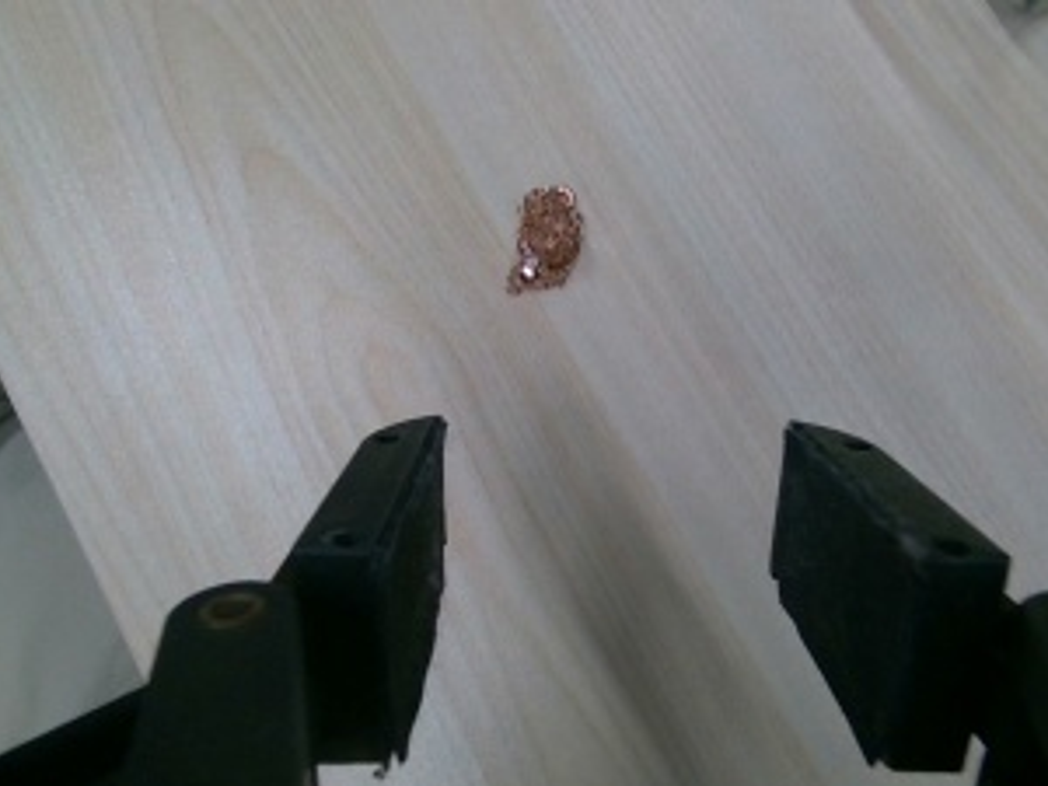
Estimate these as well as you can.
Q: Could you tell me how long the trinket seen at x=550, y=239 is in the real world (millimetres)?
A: Estimated 22 mm.
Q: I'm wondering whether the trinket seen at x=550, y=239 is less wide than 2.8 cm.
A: Yes
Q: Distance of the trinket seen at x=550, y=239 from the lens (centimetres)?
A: The trinket seen at x=550, y=239 sits about 15.6 cm away.
